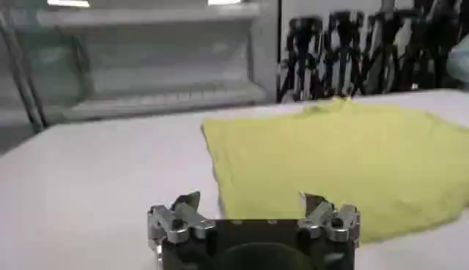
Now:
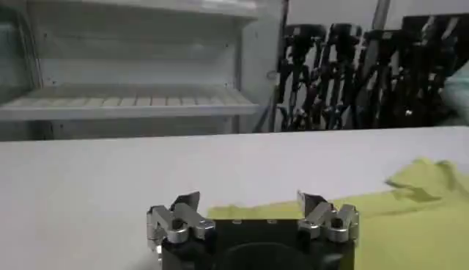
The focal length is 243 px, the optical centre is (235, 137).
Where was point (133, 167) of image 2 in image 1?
[167, 130]
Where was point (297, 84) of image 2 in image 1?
[303, 70]
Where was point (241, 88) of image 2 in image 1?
[254, 79]
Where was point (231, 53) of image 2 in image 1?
[244, 49]
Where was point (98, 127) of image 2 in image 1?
hidden
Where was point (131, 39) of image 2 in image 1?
[159, 48]
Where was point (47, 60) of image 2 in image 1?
[97, 72]
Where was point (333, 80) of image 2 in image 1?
[338, 63]
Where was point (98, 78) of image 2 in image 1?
[135, 83]
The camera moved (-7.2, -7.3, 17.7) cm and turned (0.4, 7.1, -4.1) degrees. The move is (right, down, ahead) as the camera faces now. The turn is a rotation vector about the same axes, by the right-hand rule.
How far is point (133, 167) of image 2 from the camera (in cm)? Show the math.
In image 1: (167, 130)
Lens distortion: small
With the camera's turn undone = (167, 130) rotated by (-0.4, -7.1, 4.1) degrees = (134, 125)
Shift in y = 125 - 167 = -42 px
Pixels from centre = 125 - 137 = -12 px
Depth = (focal length * move down - pixels from centre * move ahead) / shift = (243 * (-7.3) - (-12) * 17.7) / (-42) = (-1773.9 - (-212.4)) / (-42) = -1561.5 / (-42) = 37.2 cm
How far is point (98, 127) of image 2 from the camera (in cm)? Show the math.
In image 1: hidden, so can't triangulate
Depth ~ 117.8 cm
